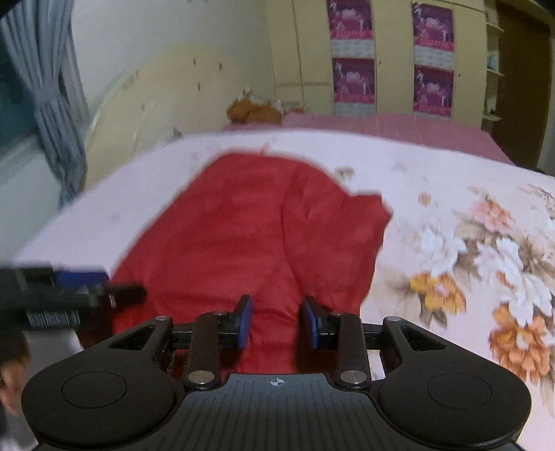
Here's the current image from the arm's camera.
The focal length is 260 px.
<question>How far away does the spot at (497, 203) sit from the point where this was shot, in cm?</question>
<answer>~30.3 cm.</answer>
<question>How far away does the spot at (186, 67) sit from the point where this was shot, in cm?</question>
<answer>~107.3 cm.</answer>
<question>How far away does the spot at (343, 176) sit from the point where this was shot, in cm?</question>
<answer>~38.7 cm.</answer>
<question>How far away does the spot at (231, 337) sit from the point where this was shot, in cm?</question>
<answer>~8.7 cm.</answer>
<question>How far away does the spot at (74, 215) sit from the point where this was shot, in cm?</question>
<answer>~39.2 cm.</answer>
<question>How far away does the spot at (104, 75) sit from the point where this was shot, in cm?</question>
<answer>~74.0 cm.</answer>
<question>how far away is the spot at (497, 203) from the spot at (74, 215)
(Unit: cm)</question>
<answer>~76.3 cm.</answer>
